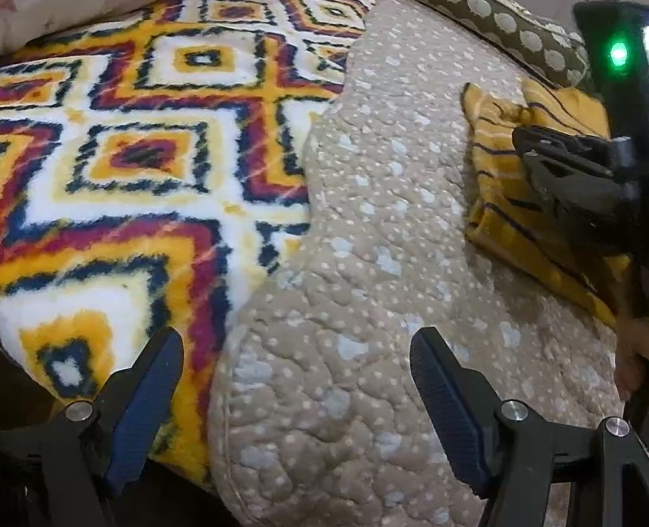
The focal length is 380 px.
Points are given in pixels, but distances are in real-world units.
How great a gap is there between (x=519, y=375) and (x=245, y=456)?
0.159m

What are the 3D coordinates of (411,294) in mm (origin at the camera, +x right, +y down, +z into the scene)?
(45, 16, 195)

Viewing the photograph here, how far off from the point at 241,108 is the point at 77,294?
0.554 feet

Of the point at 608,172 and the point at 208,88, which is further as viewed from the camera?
the point at 208,88

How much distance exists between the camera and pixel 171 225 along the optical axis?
0.567 ft

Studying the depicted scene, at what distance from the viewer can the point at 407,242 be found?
0.717ft

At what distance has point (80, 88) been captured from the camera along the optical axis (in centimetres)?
20.2

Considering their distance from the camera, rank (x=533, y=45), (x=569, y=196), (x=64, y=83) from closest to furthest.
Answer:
(x=569, y=196)
(x=64, y=83)
(x=533, y=45)

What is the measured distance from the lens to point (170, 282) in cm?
15.6

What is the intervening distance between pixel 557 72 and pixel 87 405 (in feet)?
2.366

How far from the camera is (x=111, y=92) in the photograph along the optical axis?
0.691ft

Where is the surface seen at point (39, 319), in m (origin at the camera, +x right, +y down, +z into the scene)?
(-0.117, 0.026, 0.126)

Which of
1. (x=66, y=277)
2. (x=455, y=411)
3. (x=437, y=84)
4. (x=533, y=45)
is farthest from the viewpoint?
(x=533, y=45)

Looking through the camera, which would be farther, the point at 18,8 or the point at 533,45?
the point at 533,45

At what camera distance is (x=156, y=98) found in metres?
0.223

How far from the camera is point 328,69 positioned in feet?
0.991

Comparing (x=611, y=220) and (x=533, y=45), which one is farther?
(x=533, y=45)

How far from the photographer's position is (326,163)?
23.1 cm

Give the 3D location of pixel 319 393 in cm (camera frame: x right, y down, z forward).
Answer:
(-0.2, 5.2, 14.7)

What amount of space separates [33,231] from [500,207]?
0.270m

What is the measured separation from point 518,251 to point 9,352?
29.7 centimetres

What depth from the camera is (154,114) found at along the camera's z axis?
0.216m
